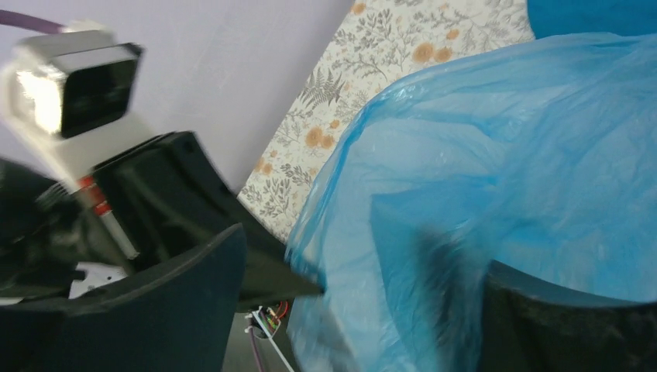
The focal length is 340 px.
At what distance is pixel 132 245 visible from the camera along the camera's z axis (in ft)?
0.566

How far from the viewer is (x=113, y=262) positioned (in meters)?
0.181

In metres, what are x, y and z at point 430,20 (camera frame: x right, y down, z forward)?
(0.179, -0.308, 0.605)

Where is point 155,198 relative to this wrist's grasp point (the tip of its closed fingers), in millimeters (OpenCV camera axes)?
(-89, -14, 20)

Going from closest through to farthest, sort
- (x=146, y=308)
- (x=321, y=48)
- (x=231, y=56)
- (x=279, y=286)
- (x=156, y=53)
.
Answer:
(x=146, y=308)
(x=279, y=286)
(x=156, y=53)
(x=231, y=56)
(x=321, y=48)

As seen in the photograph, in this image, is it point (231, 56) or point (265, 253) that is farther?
point (231, 56)

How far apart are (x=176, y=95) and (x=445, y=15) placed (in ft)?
1.715

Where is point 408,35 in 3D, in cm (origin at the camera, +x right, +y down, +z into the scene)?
(14.5, -29.0, 62.6)

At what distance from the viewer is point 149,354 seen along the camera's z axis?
0.072 meters

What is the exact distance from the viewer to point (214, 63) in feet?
2.174

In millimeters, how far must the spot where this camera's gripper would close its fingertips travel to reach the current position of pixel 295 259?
51

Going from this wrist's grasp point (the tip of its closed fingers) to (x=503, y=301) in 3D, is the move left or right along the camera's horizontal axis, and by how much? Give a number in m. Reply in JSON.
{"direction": "right", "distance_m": 0.039}

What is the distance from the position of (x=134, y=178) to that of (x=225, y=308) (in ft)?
0.289

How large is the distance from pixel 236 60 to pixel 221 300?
26.17 inches

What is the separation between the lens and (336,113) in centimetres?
68.3

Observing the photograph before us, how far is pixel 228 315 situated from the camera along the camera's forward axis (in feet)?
0.408

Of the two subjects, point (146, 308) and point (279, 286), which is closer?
point (146, 308)

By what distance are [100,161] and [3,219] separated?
0.071 metres

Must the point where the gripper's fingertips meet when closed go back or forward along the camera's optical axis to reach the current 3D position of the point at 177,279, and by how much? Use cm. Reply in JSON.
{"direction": "back", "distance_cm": 6.4}

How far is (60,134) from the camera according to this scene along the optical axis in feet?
0.517

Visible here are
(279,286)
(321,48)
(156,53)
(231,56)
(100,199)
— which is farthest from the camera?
(321,48)

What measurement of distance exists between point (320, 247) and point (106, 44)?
0.148 metres

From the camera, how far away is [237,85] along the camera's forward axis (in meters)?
0.713

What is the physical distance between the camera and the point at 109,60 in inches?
6.08

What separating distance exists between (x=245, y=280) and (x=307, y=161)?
515 mm

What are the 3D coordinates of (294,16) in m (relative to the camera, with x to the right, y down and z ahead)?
(-0.081, -0.371, 0.714)

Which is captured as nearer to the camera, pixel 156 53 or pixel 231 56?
pixel 156 53
